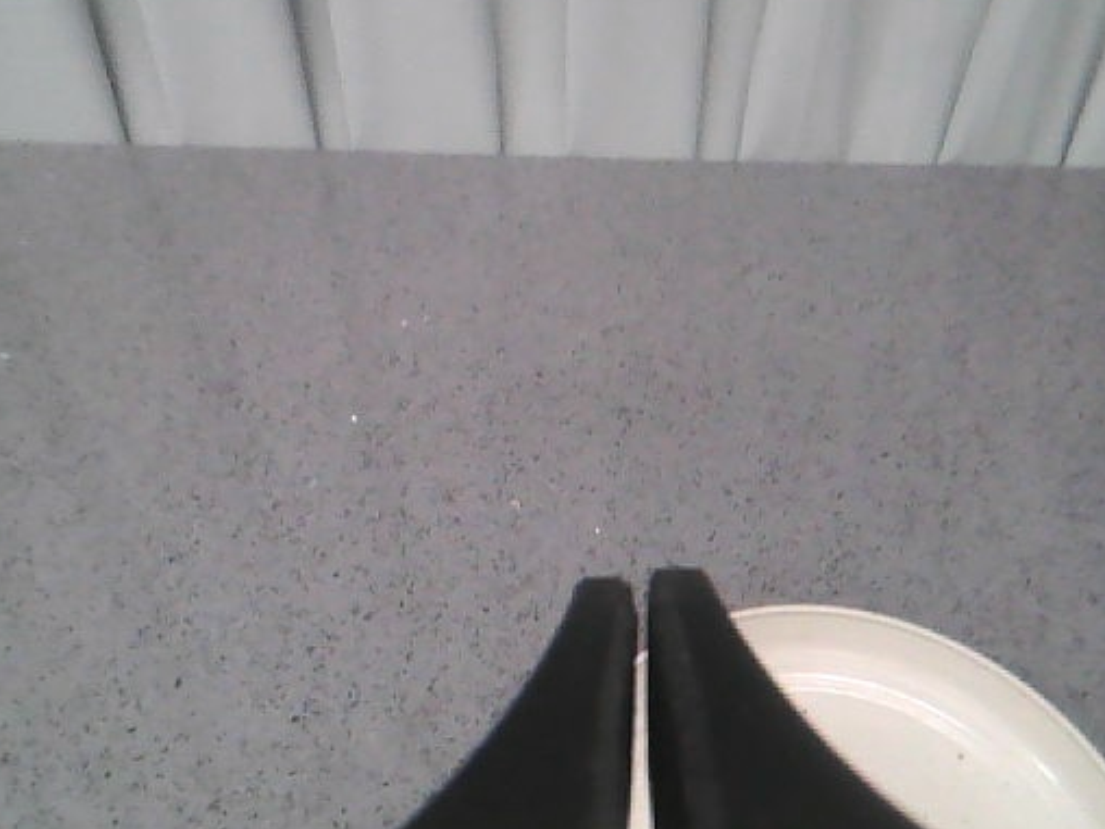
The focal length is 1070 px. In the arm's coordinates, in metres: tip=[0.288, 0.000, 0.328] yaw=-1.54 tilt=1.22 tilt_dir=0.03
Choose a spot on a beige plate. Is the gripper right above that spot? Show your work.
Beige plate: pixel (1012, 769)
Going straight down, the gripper lands: below the picture
Offset right in the picture ≈ 0.136 m
Offset up in the picture ≈ 0.114 m
Picture right, in the arm's axes = (cos(yaw), sin(yaw)) = (cos(-1.54), sin(-1.54)) = (0.031, -1.000)
Picture up, in the arm's axes = (-sin(yaw), cos(yaw)) = (1.000, 0.031)
Move = offset right × picture right + offset up × picture up = 0.136 × (0.031, -1.000) + 0.114 × (1.000, 0.031) = (0.118, -0.132) m
Goal = tip + move = (0.288, 0.000) + (0.118, -0.132) = (0.406, -0.132) m
Distance to move = √(0.118² + (-0.132)²) = 0.177 m
Lined up (within 0.02 m)? 0.177 ≥ 0.02, so no
